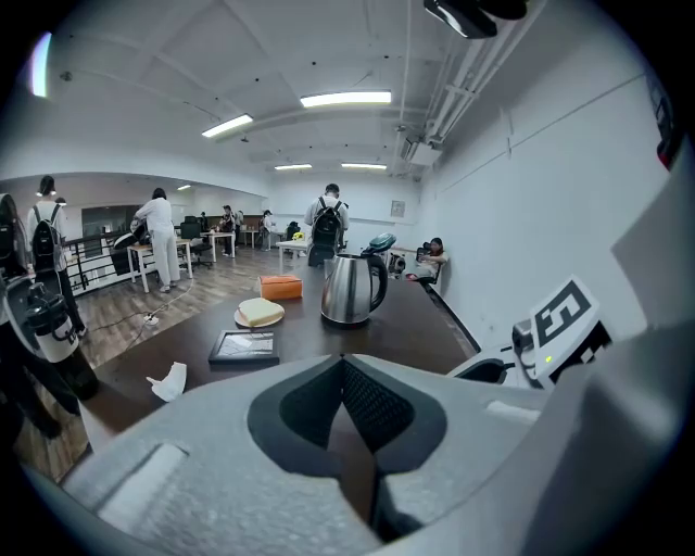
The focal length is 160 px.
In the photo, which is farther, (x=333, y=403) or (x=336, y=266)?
(x=336, y=266)

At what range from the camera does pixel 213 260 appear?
127.10 inches

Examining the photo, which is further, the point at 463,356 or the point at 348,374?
the point at 463,356

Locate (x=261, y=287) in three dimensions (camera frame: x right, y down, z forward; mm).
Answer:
(-325, 39, 571)

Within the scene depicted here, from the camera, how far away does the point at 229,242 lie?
3.828 meters

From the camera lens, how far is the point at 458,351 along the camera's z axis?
381mm

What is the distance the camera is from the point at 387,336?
44.9cm

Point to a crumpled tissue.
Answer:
(169, 381)

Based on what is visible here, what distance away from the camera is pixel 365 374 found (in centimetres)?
8.2

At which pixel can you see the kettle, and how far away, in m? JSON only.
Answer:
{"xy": [350, 288], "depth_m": 0.467}

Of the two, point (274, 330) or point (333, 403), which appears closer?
point (333, 403)

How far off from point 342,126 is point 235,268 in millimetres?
3583

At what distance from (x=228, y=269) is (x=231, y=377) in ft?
11.397

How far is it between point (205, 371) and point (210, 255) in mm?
4456

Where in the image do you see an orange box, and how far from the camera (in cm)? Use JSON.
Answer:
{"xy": [280, 286], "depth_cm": 59.1}

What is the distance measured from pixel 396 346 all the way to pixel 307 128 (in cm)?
396.9

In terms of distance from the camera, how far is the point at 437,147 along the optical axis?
232.6 centimetres

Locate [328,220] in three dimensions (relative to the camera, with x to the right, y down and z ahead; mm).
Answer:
(-219, -625, 1769)

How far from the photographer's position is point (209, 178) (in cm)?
274.6

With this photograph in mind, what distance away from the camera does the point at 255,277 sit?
275.6 centimetres
